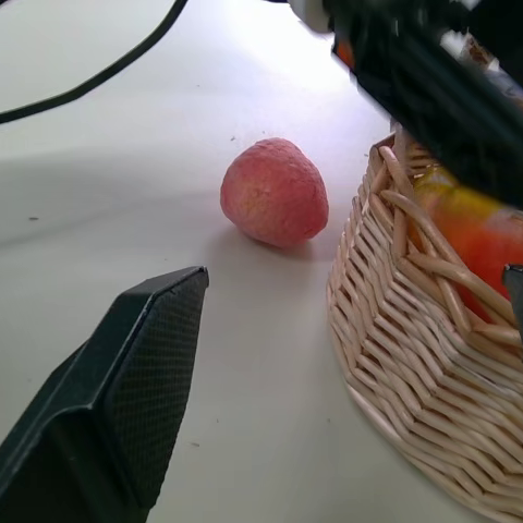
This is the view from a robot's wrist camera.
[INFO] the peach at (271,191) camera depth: 9 in
